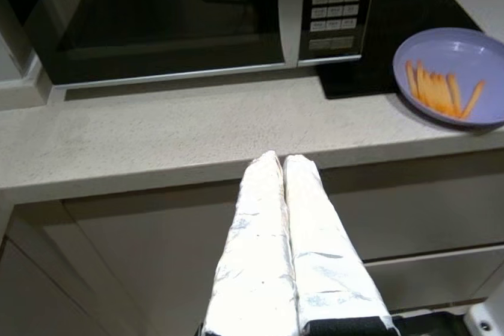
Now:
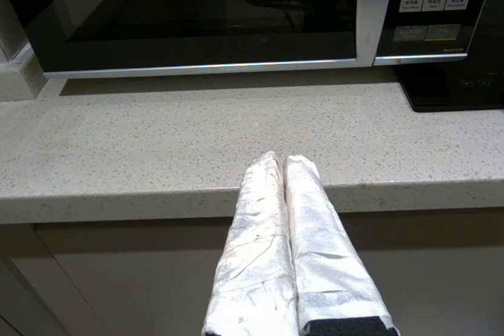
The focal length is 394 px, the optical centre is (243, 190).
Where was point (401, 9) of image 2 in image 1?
[311, 29]
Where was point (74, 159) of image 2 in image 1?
[90, 151]
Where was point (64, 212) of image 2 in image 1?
[89, 189]
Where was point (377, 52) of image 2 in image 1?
[299, 57]
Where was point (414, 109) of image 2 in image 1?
[326, 97]
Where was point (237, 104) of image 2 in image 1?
[202, 100]
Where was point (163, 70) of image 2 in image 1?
[145, 78]
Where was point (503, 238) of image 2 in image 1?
[391, 182]
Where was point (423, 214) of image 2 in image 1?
[335, 170]
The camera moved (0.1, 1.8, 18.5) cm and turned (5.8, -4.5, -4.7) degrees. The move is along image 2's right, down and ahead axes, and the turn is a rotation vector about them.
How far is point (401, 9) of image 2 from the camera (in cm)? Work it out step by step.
Same point in image 1: (311, 29)
Lens distortion: small
With the camera's turn undone = (311, 29) rotated by (-5.8, 4.5, 4.7) degrees = (352, 79)
Shift in y = 79 - 9 = 70 px
Pixels from centre = 79 - 190 = -111 px
Depth = (focal length * move down - pixels from centre * move ahead) / shift = (394 * 1.8 - (-111) * 18.5) / 70 = (709.2 - (-2053.5)) / 70 = 2762.7 / 70 = 39.5 cm
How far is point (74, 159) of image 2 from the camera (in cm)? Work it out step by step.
Same point in image 1: (90, 151)
Lens distortion: small
With the camera's turn undone = (90, 151) rotated by (-5.8, 4.5, 4.7) degrees = (127, 181)
Shift in x = 127 - 74 = 53 px
Pixels from centre = 127 - 243 = -116 px
Depth = (focal length * move right - pixels from centre * move ahead) / shift = (394 * 0.1 - (-116) * 18.5) / 53 = (39.4 - (-2146)) / 53 = 2185.4 / 53 = 41.2 cm
